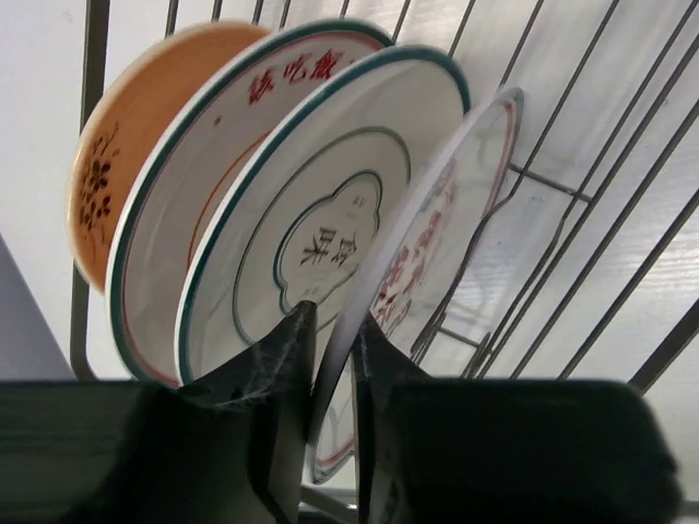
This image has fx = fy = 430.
Depth comparison of the spot at column 58, row 72 and the spot at column 115, row 322: the farther is the spot at column 58, row 72.
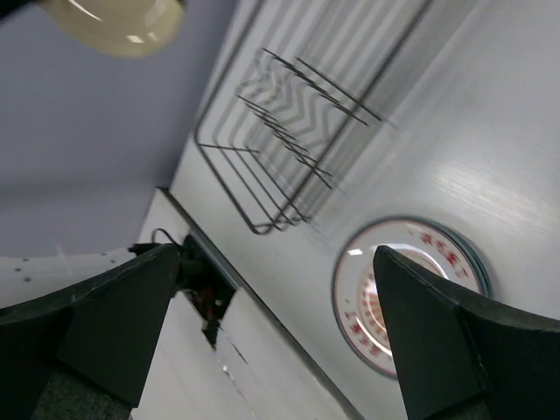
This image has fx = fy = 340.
Depth comparison of the spot at column 304, row 390 and the spot at column 249, row 164: the farther is the spot at column 249, row 164.
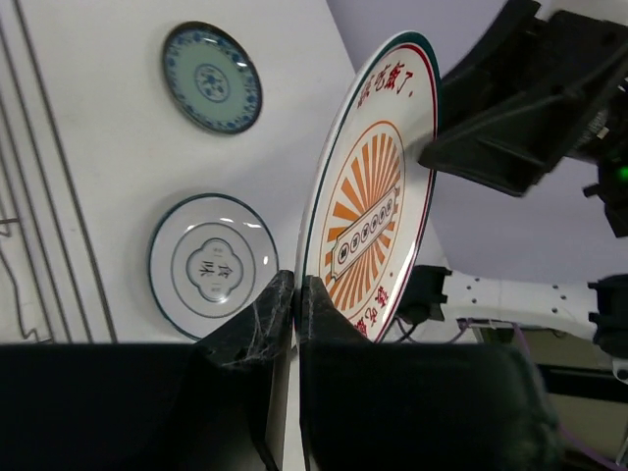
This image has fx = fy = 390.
Depth comparison of the spot at column 330, row 310 and the spot at column 448, row 189: the farther is the spot at column 448, row 189.
